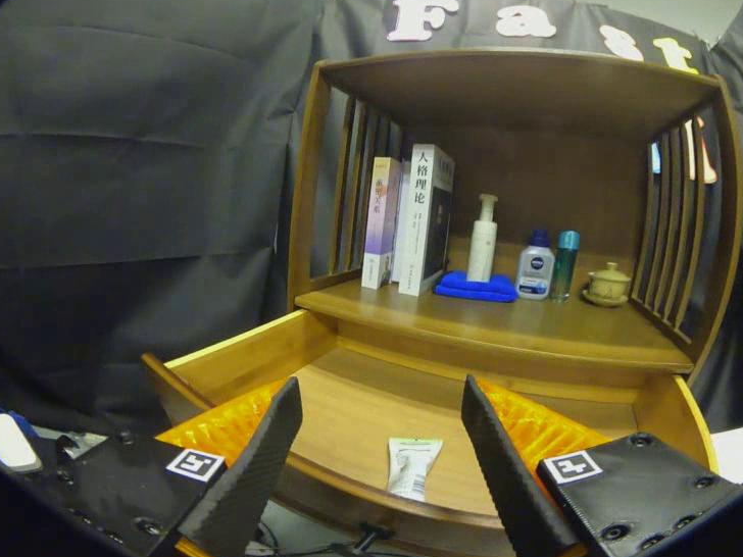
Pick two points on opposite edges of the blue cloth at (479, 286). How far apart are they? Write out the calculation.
Real span ≈ 12.8 cm
Edges: (438, 283), (515, 289)
Span in pixels = √((515 − 438)² + (289 − 283)²) = 77 px
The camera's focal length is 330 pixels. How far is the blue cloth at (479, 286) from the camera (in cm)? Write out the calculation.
Depth = focal length × real span / span in pixels = 330 × 12.8 / 77 = 54.9 cm
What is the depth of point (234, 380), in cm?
34.2
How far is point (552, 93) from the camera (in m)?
0.407
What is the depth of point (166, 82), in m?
0.651
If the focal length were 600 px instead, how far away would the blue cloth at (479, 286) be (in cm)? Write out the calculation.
Depth = focal length × real span / span in pixels = 600 × 12.8 / 77 = 99.7 cm
